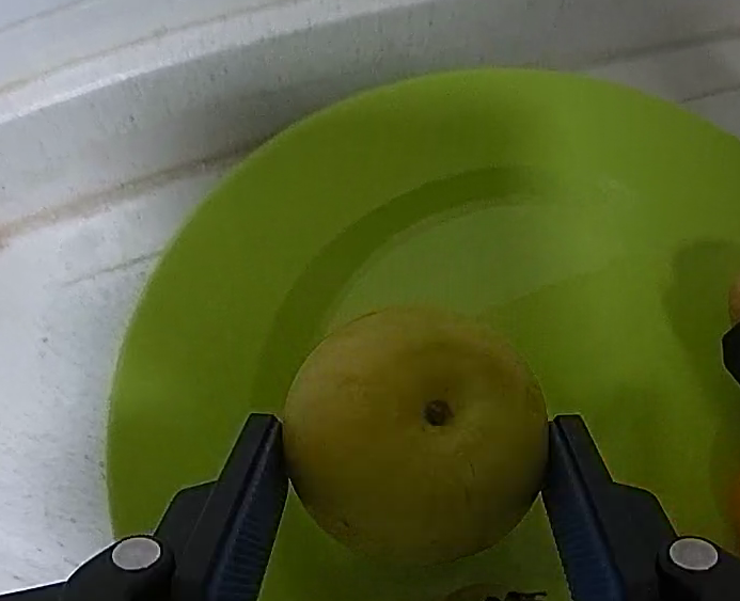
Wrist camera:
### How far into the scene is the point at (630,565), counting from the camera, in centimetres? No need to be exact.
Looks like 8cm.

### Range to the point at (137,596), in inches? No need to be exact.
Approximately 3in.

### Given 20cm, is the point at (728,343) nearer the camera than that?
yes

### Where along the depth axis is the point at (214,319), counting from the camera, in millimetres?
160mm or so.

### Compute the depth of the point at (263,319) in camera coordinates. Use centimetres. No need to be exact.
16cm, roughly.

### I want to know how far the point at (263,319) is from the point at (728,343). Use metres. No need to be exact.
Approximately 0.11m.

